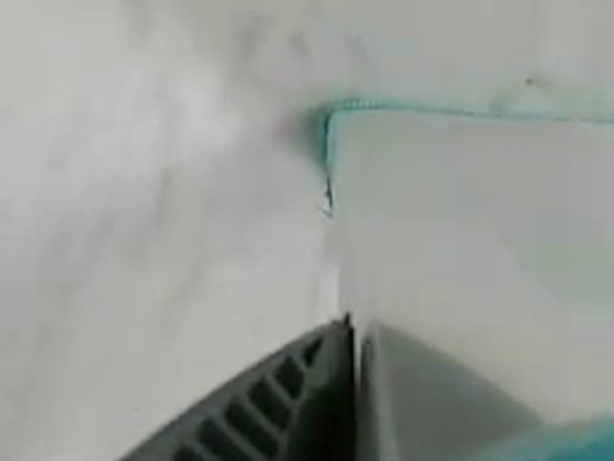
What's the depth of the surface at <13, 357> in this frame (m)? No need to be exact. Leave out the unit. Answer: 0.28
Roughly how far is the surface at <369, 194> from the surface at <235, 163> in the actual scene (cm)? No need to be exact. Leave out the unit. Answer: 5
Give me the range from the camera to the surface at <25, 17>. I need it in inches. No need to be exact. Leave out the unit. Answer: 10
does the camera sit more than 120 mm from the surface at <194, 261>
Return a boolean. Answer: True
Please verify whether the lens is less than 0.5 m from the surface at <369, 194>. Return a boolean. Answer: True
